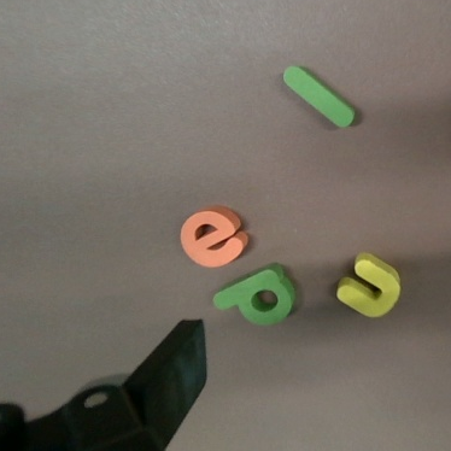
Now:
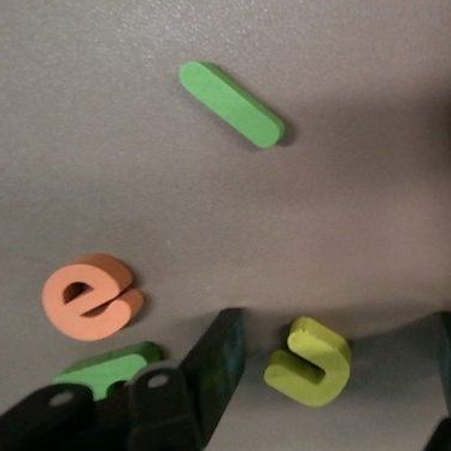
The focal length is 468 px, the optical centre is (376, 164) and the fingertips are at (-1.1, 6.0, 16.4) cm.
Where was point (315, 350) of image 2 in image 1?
[374, 275]
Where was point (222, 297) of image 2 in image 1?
[306, 237]
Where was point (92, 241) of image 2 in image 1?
[213, 196]
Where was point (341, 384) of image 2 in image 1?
[394, 300]
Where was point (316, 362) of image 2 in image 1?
[375, 284]
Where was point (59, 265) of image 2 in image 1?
[193, 212]
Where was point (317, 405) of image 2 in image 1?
[375, 316]
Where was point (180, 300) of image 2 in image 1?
[275, 240]
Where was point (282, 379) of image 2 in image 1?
[350, 296]
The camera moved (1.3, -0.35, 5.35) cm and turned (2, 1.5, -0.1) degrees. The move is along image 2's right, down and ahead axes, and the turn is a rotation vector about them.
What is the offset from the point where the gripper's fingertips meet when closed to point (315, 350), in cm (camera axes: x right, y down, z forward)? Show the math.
Same point in image 1: (374, 275)
Lens distortion: small
Without the rotation = (374, 275) rotated by (-2, -1.5, 0.1) degrees = (361, 292)
Shift in y = 292 − 350 = -58 px
Pixels from centre = 292 − 164 = 128 px
Depth = (focal length × move down − pixels from centre × move ahead) / shift = (468 × (-0.35) − 128 × 5.35) / (-58) = (-163.8 − 684.8) / (-58) = -848.6 / (-58) = 14.6 cm
Right of the camera = (x − centre x) × depth / focal length = (315 − 376) × 14.6 / 468 = -1.9 cm
Down from the camera = (y − centre y) × depth / focal length = (350 − 164) × 14.6 / 468 = 5.8 cm
From the fingertips = (right, down, depth) − fingertips = (-1.9, 5.8, 14.6) − (-1.1, 6.0, 16.4) = (-0.8, -0.2, -1.8) cm
Is that point where the fingertips would close? yes
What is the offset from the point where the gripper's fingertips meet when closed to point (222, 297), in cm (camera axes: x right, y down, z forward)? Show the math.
Same point in image 1: (306, 237)
Lens distortion: small
Without the rotation = (306, 237) rotated by (-2, -1.5, 0.1) degrees = (293, 254)
Shift in x = 293 − 222 = 71 px
Pixels from centre = 293 − 376 = -83 px
Depth = (focal length × move right − pixels from centre × move ahead) / shift = (468 × 1.3 − (-83) × 5.35) / 71 = (608.4 − (-444.05)) / 71 = 1052.45 / 71 = 14.8 cm
Right of the camera = (x − centre x) × depth / focal length = (222 − 376) × 14.8 / 468 = -4.9 cm
Down from the camera = (y − centre y) × depth / focal length = (297 − 164) × 14.8 / 468 = 4.2 cm
From the fingertips = (right, down, depth) − fingertips = (-4.9, 4.2, 14.8) − (-1.1, 6.0, 16.4) = (-3.8, -1.8, -1.6) cm
Is that point where the fingertips would close? no
